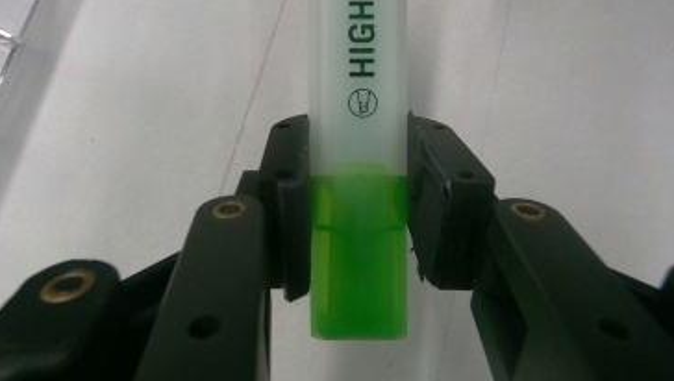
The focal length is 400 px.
Which is farther away in this picture, pixel column 319, row 246 or pixel column 643, row 184? Tell me briefly.
Pixel column 643, row 184 is further away.
Which is farther away in this picture, pixel column 404, row 283 or pixel column 108, row 121? Tell me briefly.
Pixel column 108, row 121 is further away.
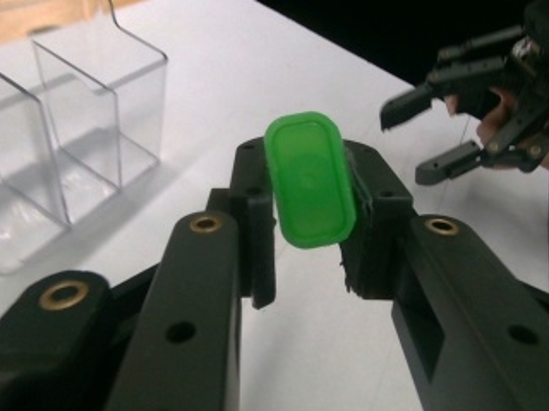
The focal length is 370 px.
Which is farther away in this picture, pixel column 229, row 119 or pixel column 45, row 132? Tell me briefly.
Pixel column 229, row 119 is further away.
Which is farther away in this picture, pixel column 193, row 62 or pixel column 191, row 113? Tell me briefly.
Pixel column 193, row 62 is further away.
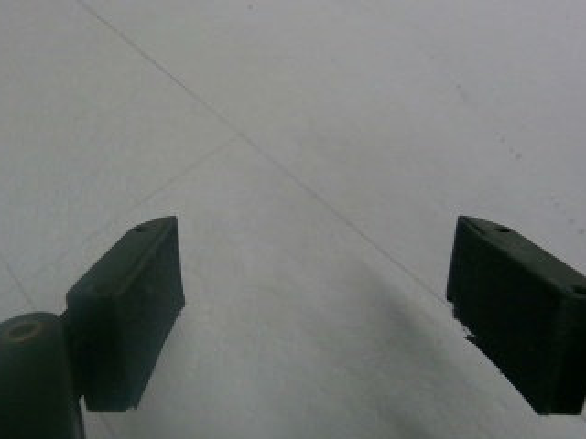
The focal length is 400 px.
Which is farther away in this picture, pixel column 539, row 178 or pixel column 389, row 386? Tell me briefly.
Pixel column 539, row 178 is further away.
Which is farther away in this picture, pixel column 200, row 372 or pixel column 200, row 97? Tell me briefly.
Pixel column 200, row 97 is further away.
